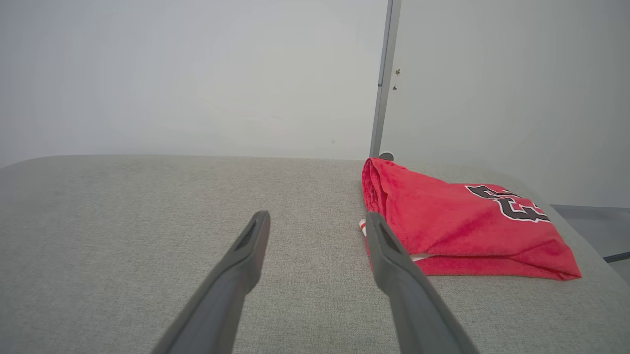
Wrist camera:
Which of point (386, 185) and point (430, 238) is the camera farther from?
point (386, 185)

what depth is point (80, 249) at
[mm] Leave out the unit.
268

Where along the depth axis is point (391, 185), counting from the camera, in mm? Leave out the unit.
294

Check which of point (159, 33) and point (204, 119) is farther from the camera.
point (204, 119)

